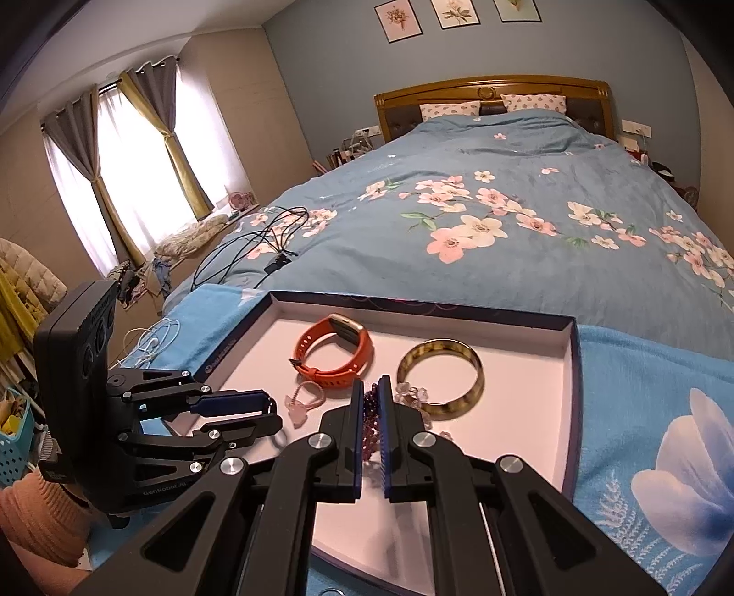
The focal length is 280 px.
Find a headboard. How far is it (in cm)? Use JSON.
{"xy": [396, 104], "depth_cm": 173.1}
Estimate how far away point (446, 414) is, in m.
0.169
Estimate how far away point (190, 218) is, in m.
2.075
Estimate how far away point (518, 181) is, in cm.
64.9
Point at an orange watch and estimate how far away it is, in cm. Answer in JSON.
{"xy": [345, 328], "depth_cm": 23.6}
